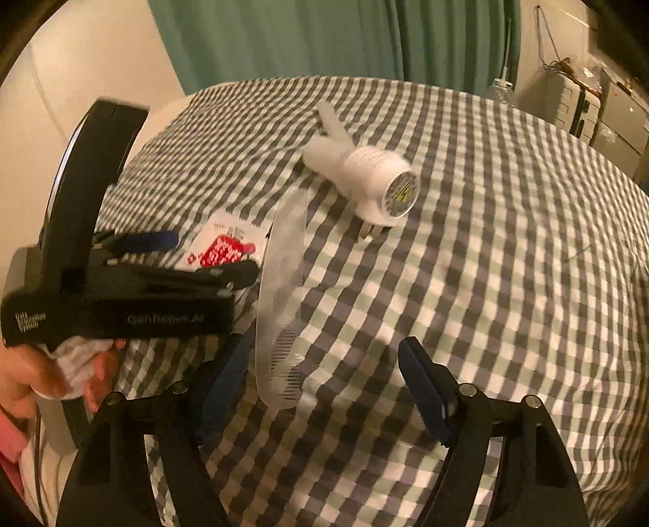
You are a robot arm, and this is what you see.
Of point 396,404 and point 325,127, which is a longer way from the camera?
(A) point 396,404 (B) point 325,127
(B) point 325,127
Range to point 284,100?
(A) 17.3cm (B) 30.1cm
(B) 30.1cm
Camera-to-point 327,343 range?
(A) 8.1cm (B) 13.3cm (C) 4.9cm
(B) 13.3cm
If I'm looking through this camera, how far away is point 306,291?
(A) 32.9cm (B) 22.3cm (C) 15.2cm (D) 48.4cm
(C) 15.2cm
